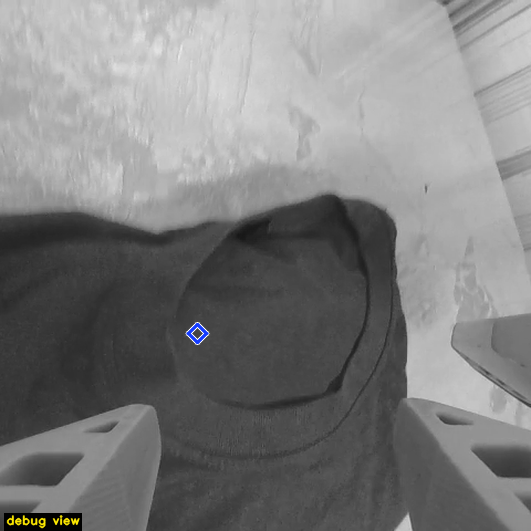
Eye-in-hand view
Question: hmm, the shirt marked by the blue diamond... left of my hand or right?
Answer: left

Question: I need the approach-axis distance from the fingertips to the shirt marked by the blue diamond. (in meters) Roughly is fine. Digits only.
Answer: 0.10

